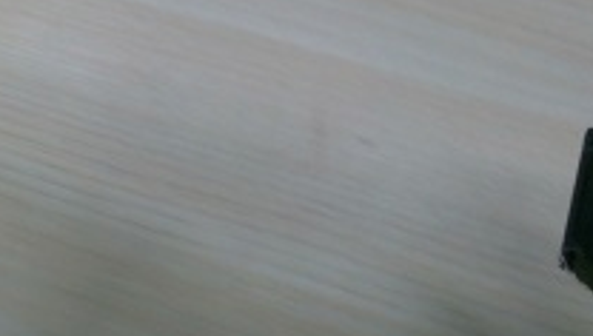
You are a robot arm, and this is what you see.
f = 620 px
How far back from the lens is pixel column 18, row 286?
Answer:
11.1 centimetres
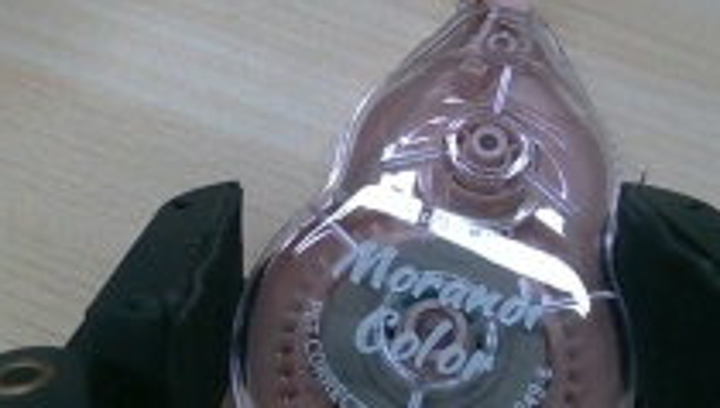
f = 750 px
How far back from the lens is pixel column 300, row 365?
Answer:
8.1 centimetres
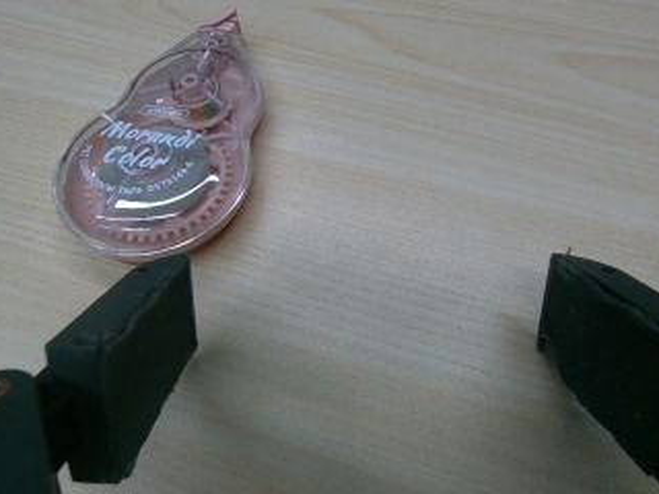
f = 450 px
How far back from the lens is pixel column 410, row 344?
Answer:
10.6 centimetres
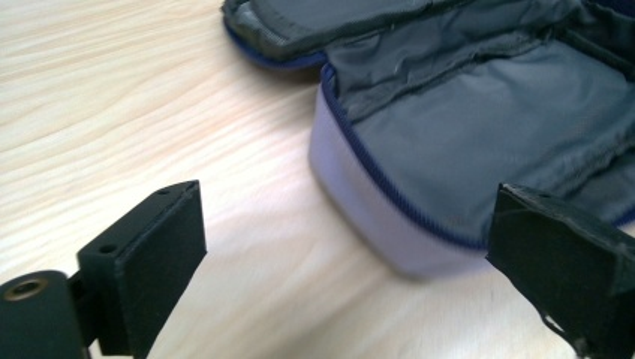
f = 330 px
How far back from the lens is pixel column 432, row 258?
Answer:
13.1 centimetres
